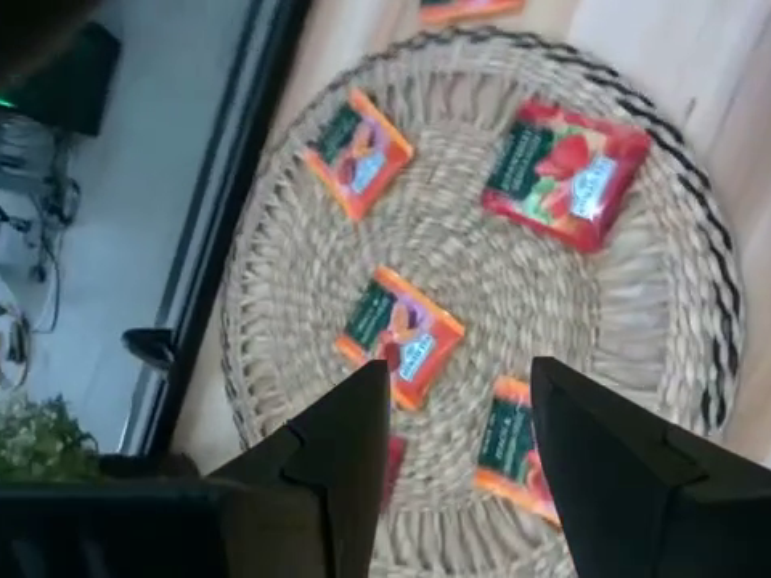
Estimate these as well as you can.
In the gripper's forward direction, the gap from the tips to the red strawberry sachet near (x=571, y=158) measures 0.187 meters.
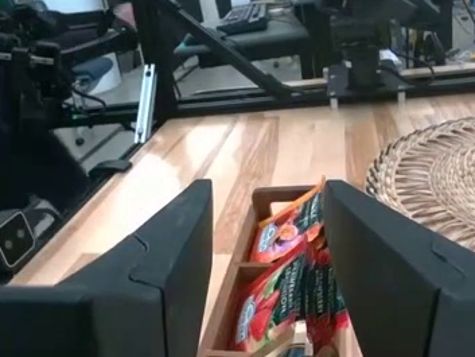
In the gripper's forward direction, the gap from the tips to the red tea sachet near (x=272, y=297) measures 0.112 meters.
